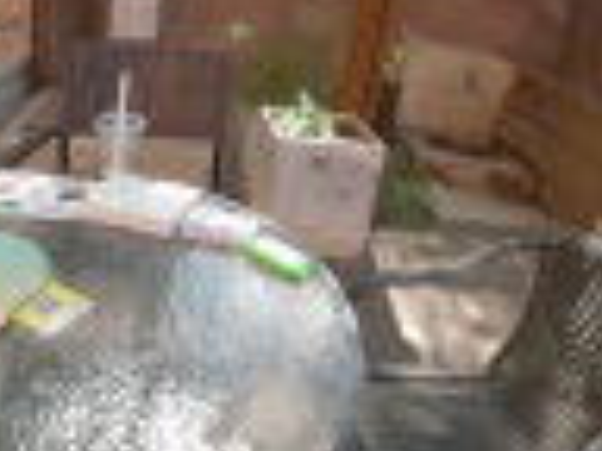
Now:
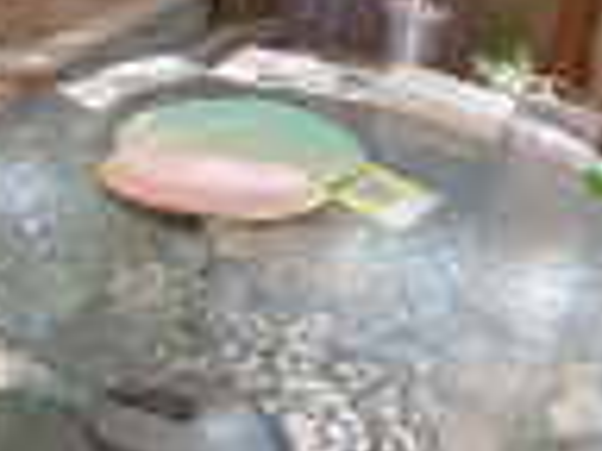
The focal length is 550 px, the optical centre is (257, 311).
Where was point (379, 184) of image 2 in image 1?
[49, 299]
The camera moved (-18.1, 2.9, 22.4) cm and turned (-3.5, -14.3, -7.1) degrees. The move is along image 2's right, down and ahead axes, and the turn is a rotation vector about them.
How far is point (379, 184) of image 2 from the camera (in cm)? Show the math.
Match in image 1: (49, 299)
Lens distortion: too large to triangulate
Depth by eye ≈ 44.8 cm
